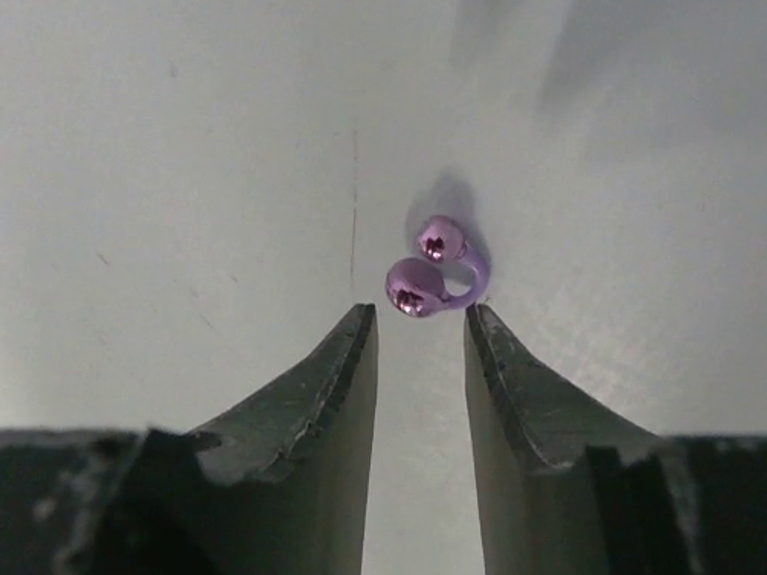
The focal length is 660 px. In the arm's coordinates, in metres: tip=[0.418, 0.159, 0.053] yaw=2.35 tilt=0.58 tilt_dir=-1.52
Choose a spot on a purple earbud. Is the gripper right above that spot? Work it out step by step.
Purple earbud: at (420, 296)
Going straight down, the gripper lands at: (482, 241)
Error right in the image ≈ -0.013 m
Error up in the image ≈ -0.015 m
Image right, in the arm's axes = (cos(yaw), sin(yaw)) = (cos(2.35), sin(2.35)) = (-0.703, 0.711)
Image up, in the arm's axes = (-sin(yaw), cos(yaw)) = (-0.711, -0.703)
Move = error right · image right + error up · image up = -0.013 · (-0.703, 0.711) + (-0.015) · (-0.711, -0.703) = (0.020, 0.001) m
Goal = tip + move = (0.418, 0.159) + (0.020, 0.001) = (0.438, 0.160) m
Distance to move = √(0.020² + 0.001²) = 0.02002 m
Lined up (within 0.02 m)? 0.02002 ≥ 0.02, so no
